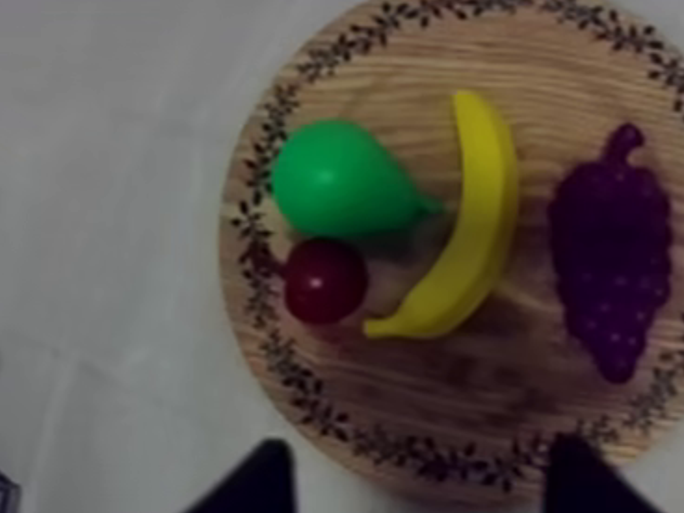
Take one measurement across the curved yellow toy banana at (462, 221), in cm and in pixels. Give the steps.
Physical span ≈ 12.5 cm
Edges: (418, 336), (503, 120)
Span in pixels = √((503 - 418)² + (336 - 120)²) = 232 px
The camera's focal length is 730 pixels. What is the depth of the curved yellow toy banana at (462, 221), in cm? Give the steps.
Depth = focal length × physical span / span in pixels = 730 × 12.5 / 232 = 39.3 cm
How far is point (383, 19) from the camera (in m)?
0.406
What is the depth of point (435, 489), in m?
0.389
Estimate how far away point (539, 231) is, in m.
0.396
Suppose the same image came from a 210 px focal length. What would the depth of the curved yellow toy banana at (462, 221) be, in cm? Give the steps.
Depth = focal length × physical span / span in pixels = 210 × 12.5 / 232 = 11.3 cm
